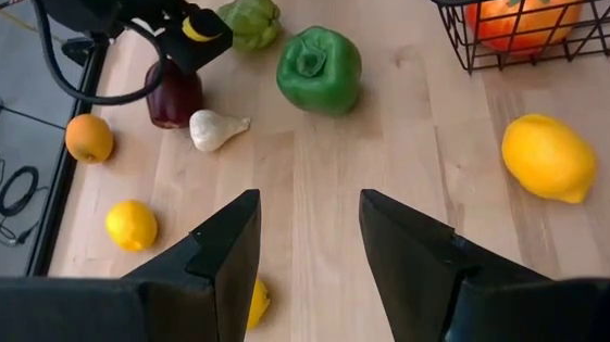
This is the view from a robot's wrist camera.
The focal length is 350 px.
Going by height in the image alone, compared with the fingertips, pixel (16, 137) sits higher.
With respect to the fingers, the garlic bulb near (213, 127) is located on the left.
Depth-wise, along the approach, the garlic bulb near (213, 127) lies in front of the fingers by 280 mm.
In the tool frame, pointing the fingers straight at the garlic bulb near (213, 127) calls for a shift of 84 mm to the left and 54 mm down.
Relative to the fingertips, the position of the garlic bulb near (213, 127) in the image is higher.
